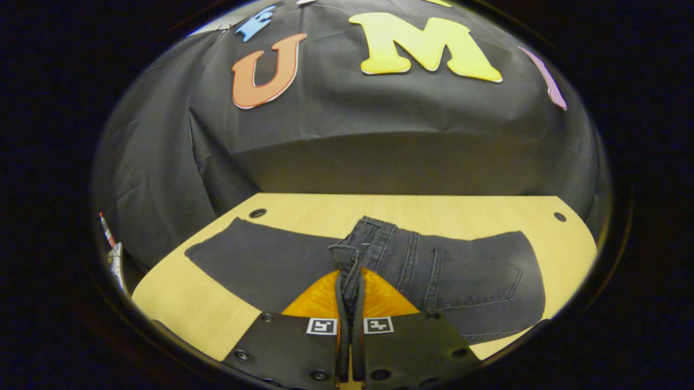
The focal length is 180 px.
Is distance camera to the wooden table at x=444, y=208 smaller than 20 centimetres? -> no
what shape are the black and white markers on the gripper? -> They're rectangular, close to square.
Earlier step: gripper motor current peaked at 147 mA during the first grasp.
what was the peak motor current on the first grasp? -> It peaked at 147 mA.
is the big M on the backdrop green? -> No, the big M on the backdrop is yellow.
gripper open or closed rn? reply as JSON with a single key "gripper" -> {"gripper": "closed"}
